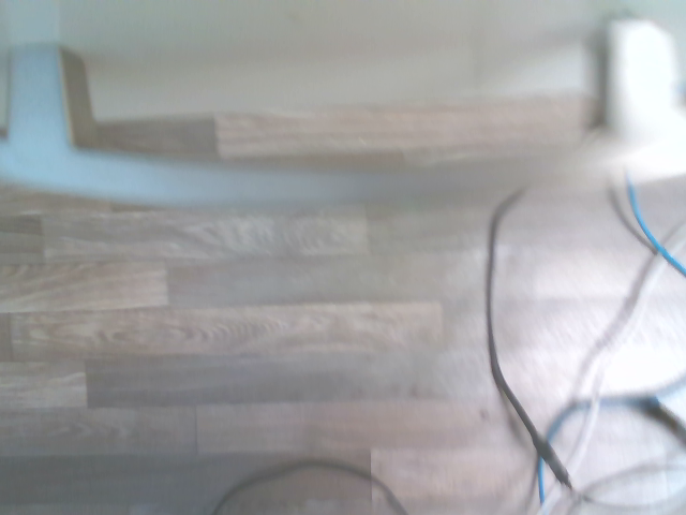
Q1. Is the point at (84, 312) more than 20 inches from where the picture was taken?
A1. yes

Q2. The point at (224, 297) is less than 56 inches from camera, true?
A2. yes

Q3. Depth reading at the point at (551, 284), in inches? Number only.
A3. 33.8

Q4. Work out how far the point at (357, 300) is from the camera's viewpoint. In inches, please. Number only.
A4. 34.2

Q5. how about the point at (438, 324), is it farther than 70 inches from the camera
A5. no

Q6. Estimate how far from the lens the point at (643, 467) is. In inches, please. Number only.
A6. 33.9

